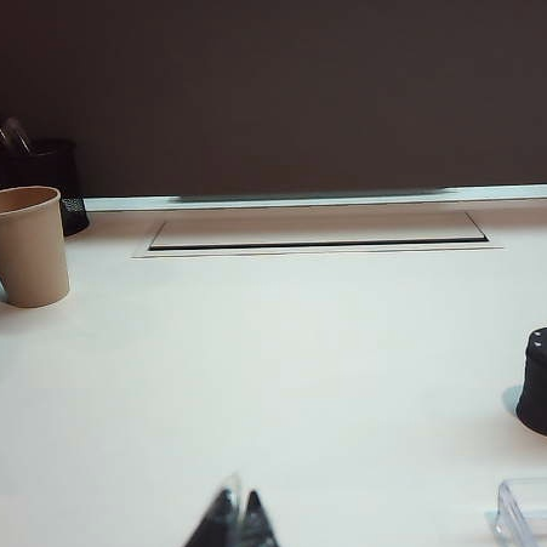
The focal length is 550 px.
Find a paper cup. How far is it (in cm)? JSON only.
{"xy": [21, 243], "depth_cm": 46.3}
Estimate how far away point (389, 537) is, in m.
0.271
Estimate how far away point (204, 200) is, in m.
0.746
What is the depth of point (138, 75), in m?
0.633
